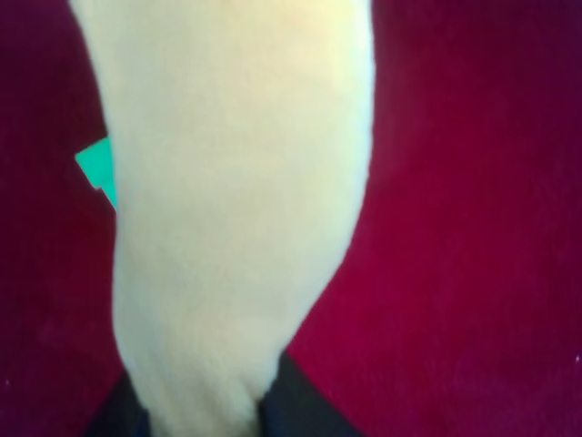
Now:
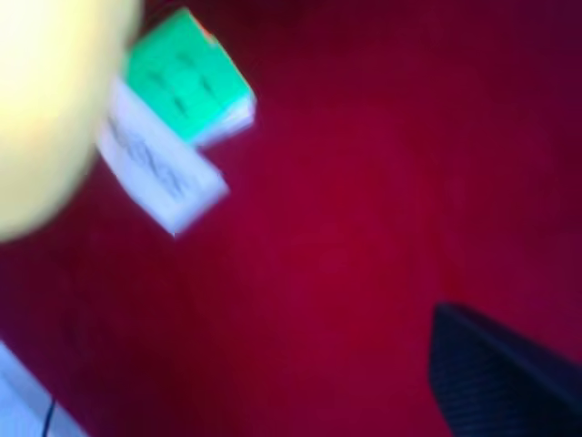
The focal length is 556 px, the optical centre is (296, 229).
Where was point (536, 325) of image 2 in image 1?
out of view
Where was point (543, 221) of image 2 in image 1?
[522, 356]
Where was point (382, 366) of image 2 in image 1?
out of view
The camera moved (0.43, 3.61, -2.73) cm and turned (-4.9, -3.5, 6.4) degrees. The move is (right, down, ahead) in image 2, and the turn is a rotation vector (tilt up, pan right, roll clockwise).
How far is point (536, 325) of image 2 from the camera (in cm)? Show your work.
In image 1: out of view, so can't triangulate
Depth by eye ~ 37.3 cm
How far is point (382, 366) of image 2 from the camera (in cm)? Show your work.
In image 1: out of view, so can't triangulate
Depth by eye ~ 37.1 cm
